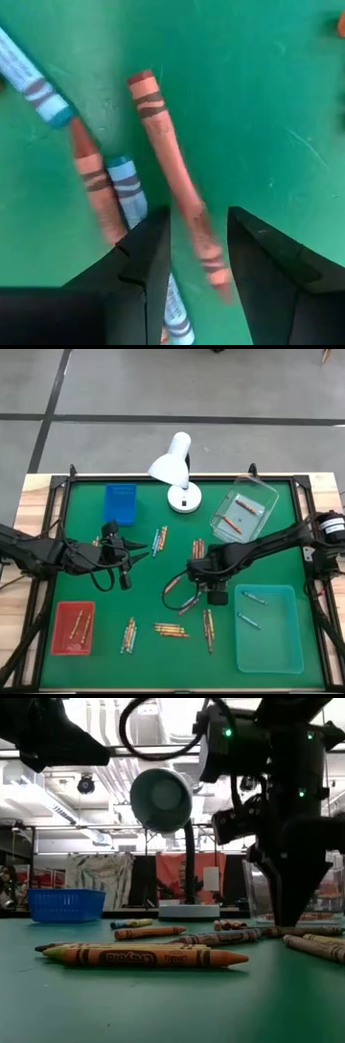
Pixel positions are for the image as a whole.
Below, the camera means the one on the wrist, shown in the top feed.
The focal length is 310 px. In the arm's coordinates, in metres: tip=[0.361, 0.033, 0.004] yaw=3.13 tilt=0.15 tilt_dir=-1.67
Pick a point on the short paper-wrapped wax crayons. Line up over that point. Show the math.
Short paper-wrapped wax crayons: at (177, 182)
Going straight down, the gripper lands at: (204, 219)
Offset right in the picture ≈ -0.010 m
Offset up in the picture ≈ 0.015 m
Picture right, in the arm's axes = (cos(yaw), sin(yaw)) = (cos(3.13), sin(3.13)) = (-1.000, 0.012)
Picture up, in the arm's axes = (-sin(yaw), cos(yaw)) = (-0.012, -1.000)
Move = offset right * picture right + offset up * picture up = -0.010 * (-1.000, 0.012) + 0.015 * (-0.012, -1.000) = (0.010, -0.015) m
New position = tip + move = (0.361, 0.033) + (0.010, -0.015) = (0.371, 0.018) m
Length of the move = sqrt(0.010^2 + (-0.015)^2) = 0.018 m
Lined up before the move (within 0.02 m)? 0.018 < 0.02, so yes
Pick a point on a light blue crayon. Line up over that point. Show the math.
Light blue crayon: at (128, 188)
Going straight down, the gripper lands at: (204, 219)
Offset right in the picture ≈ -0.026 m
Offset up in the picture ≈ 0.014 m
Picture right, in the arm's axes = (cos(yaw), sin(yaw)) = (cos(3.13), sin(3.13)) = (-1.000, 0.012)
Picture up, in the arm's axes = (-sin(yaw), cos(yaw)) = (-0.012, -1.000)
Move = offset right * picture right + offset up * picture up = -0.026 * (-1.000, 0.012) + 0.014 * (-0.012, -1.000) = (0.026, -0.014) m
New position = tip + move = (0.361, 0.033) + (0.026, -0.014) = (0.387, 0.019) m
Length of the move = sqrt(0.026^2 + (-0.014)^2) = 0.030 m
Lined up before the move (within 0.02 m)? 0.030 >= 0.02, so no
